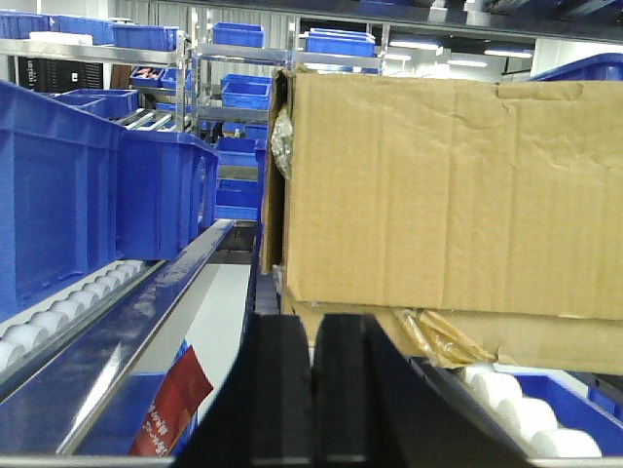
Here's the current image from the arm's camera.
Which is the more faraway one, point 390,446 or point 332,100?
Point 332,100.
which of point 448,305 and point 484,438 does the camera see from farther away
Point 448,305.
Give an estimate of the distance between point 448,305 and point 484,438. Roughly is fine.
Approximately 26 cm.
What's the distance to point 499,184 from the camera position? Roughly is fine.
Approximately 32 cm.
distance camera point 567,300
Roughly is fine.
Approximately 32 cm.
